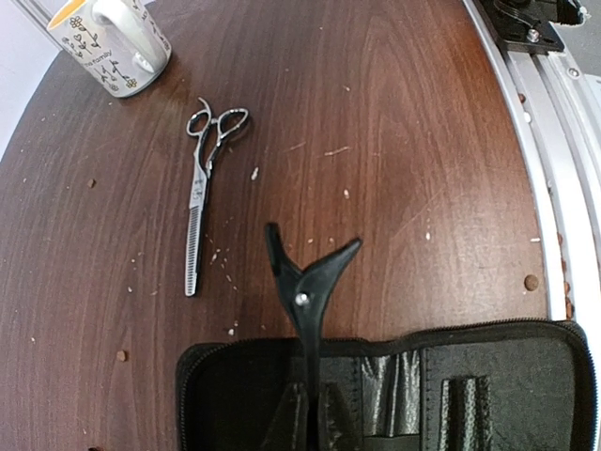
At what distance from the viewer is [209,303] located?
187 millimetres

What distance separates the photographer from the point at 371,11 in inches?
9.68

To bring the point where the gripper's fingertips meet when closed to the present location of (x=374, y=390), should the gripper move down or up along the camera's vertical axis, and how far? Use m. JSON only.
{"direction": "down", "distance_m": 0.025}

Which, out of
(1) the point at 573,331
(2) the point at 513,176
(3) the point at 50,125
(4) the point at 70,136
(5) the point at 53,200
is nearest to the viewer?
(1) the point at 573,331

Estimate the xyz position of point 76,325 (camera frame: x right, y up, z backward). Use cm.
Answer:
(-19.3, -7.5, -20.7)

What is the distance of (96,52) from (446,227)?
1.064ft

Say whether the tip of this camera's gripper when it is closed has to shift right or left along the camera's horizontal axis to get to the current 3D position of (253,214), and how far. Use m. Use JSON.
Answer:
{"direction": "left", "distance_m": 0.037}

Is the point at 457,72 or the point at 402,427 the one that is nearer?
the point at 402,427

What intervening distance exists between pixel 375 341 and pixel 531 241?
0.110 meters

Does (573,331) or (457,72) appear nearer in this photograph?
(573,331)

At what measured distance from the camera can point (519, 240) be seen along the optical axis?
15.7 centimetres

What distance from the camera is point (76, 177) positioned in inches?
10.42

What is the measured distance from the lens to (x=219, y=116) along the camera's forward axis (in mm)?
237

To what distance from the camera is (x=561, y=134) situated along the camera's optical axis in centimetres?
16.9

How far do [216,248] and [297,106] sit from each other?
0.118 metres

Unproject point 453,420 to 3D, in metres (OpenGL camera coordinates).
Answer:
(0.071, -0.091, -0.126)

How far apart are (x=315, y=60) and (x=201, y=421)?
10.33 inches

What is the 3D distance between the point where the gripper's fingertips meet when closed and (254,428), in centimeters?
5.7

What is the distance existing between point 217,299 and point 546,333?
0.185 metres

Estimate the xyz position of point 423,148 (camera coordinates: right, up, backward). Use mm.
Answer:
(73, 55, -189)

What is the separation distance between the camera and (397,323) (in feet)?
0.525

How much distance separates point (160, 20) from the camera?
0.339 meters

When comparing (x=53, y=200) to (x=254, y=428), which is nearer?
(x=254, y=428)

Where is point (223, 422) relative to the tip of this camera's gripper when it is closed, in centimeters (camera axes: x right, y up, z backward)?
(-4.1, -3.4, -3.3)

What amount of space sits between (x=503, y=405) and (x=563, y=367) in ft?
0.119

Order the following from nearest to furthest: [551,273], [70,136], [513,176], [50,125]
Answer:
[551,273] → [513,176] → [70,136] → [50,125]

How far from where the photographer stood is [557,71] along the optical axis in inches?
7.14
